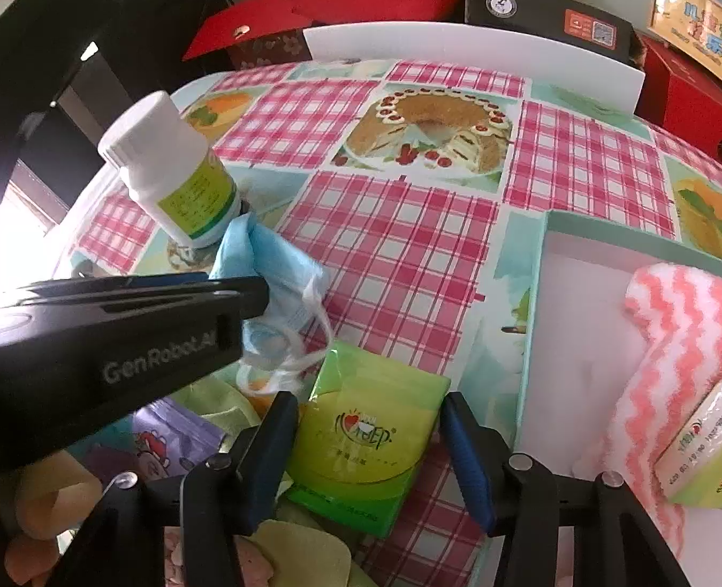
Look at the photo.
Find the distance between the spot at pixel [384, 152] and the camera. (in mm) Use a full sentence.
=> The estimated depth of the spot at pixel [384, 152] from the camera is 209 millimetres.
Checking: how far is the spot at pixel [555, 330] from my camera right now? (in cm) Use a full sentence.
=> The camera sees the spot at pixel [555, 330] at a depth of 12.9 centimetres.
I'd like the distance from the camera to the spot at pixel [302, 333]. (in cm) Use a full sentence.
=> The distance between the lens and the spot at pixel [302, 333] is 15.1 centimetres.
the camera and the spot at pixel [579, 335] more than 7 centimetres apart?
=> Yes.
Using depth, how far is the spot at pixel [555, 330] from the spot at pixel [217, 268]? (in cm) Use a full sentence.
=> The distance from the spot at pixel [555, 330] to the spot at pixel [217, 268] is 16.3 centimetres.
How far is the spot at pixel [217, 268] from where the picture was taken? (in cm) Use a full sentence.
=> The range from the camera to the spot at pixel [217, 268] is 15.1 centimetres.
